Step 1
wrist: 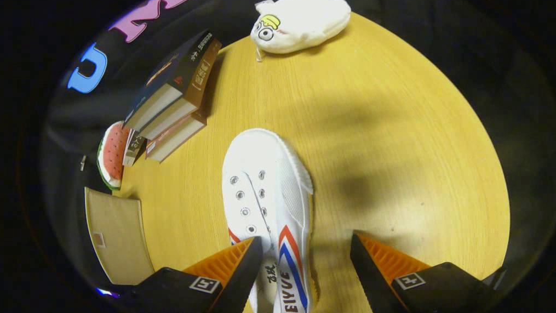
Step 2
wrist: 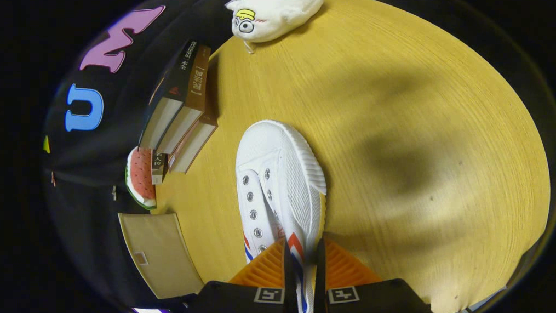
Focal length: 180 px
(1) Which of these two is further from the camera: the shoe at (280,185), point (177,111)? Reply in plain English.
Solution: That's point (177,111).
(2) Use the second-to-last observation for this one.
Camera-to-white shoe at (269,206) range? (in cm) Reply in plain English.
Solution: About 15.1 centimetres.
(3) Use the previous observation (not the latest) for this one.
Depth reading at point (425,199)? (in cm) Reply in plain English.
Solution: Maybe 13.0 centimetres.
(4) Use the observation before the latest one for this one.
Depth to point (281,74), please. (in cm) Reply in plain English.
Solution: 27.7 centimetres or so.
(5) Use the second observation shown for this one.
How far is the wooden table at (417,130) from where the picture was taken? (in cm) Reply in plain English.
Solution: It's about 12.3 centimetres away.
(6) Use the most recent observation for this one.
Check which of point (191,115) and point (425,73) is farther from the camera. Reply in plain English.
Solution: I'd go with point (191,115).
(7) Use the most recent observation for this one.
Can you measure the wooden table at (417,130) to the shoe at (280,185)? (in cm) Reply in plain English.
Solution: Straight line: 13.2 centimetres.
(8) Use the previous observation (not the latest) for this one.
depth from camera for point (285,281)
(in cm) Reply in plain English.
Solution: Approximately 11.5 centimetres.
